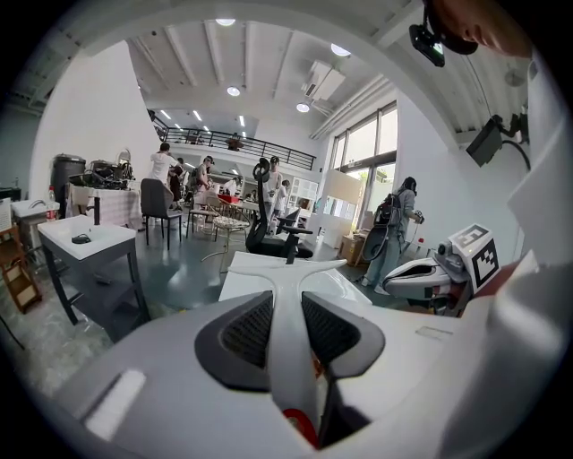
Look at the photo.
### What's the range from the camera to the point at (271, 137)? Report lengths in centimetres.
582.2 centimetres, roughly.

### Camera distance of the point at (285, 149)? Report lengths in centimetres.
It's roughly 604.5 centimetres from the lens.

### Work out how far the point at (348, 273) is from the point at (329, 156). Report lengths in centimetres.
Looks like 545.2 centimetres.

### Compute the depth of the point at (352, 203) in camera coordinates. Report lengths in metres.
I'd say 3.347 metres.

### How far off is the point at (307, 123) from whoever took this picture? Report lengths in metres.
Around 5.813 metres.

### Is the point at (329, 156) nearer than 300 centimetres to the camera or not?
No.

